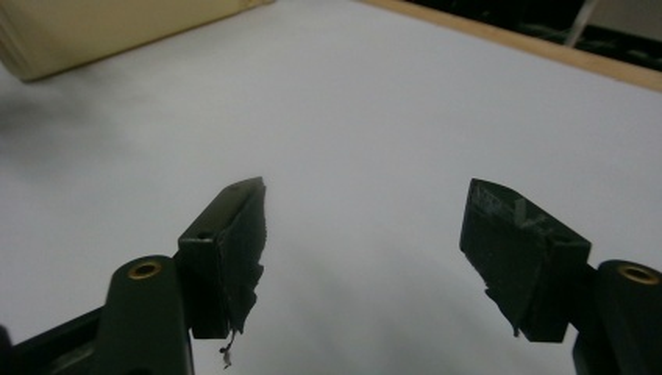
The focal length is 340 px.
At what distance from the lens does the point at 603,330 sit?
6.1cm

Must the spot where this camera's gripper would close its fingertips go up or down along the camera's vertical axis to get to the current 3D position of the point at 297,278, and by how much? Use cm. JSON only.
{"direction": "down", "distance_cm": 4.5}

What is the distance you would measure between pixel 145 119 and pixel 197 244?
0.274m

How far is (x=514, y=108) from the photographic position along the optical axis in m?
0.304

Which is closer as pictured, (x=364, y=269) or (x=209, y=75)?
(x=364, y=269)

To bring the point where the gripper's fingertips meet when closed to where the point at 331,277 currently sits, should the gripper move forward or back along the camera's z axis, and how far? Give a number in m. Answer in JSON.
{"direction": "forward", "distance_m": 0.081}

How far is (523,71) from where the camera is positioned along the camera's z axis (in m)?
0.350

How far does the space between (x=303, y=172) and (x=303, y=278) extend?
0.086 m

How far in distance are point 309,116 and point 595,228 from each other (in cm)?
22.3

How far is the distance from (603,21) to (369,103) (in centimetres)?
129.7

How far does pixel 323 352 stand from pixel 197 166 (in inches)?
6.44

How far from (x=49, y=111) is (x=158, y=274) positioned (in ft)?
1.100

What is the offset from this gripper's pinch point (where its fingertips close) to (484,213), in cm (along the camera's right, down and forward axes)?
(3.1, 0.0, -2.4)

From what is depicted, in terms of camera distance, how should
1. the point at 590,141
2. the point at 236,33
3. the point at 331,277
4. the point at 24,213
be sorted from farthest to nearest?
the point at 236,33, the point at 590,141, the point at 24,213, the point at 331,277

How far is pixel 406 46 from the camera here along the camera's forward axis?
15.38 inches

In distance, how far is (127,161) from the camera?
259mm

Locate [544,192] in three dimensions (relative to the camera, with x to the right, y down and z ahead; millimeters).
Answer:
(149, 4, 235)

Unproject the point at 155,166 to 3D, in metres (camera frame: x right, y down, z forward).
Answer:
(-0.132, -0.016, 0.255)

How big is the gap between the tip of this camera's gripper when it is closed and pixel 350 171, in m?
0.140

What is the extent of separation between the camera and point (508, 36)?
407 millimetres

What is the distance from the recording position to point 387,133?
0.280m

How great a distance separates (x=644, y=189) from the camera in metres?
0.236

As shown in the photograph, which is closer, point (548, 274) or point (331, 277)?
point (548, 274)

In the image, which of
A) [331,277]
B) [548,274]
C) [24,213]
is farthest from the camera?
[24,213]

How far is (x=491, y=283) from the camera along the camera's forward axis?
0.086 m

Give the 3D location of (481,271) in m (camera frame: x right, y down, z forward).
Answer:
(0.040, 0.022, 0.090)
